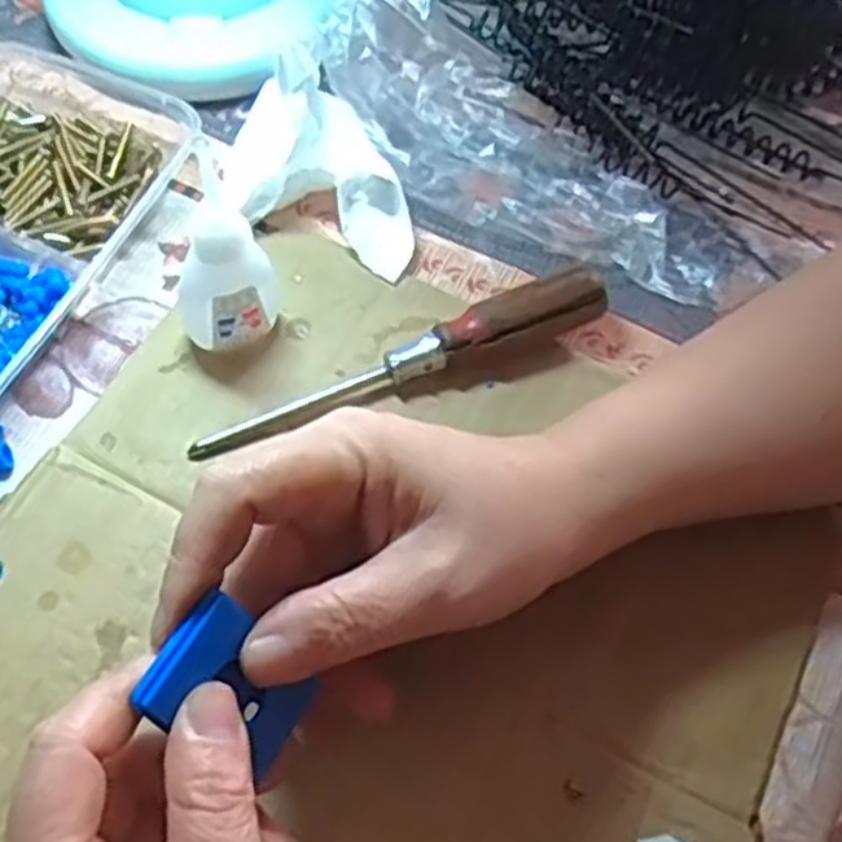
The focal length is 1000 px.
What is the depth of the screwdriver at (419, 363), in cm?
35.1
